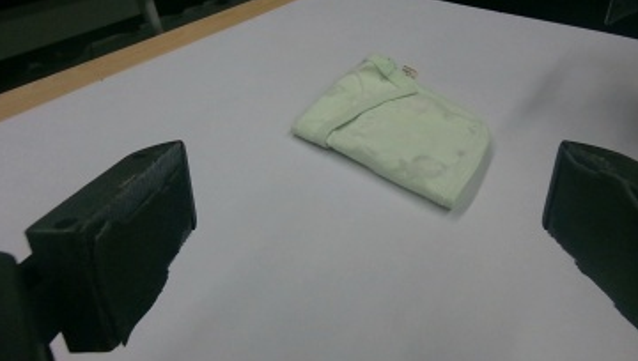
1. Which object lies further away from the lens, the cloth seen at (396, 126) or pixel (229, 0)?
It would be pixel (229, 0).
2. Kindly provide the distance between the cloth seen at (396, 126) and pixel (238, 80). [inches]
Estimated: 6.9in.
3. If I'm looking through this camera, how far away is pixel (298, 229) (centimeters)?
It's 23.8cm away.
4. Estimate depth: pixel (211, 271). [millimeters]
I'd estimate 218mm.
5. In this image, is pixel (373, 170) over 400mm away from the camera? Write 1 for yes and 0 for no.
0
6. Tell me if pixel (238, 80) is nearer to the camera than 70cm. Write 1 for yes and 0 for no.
1
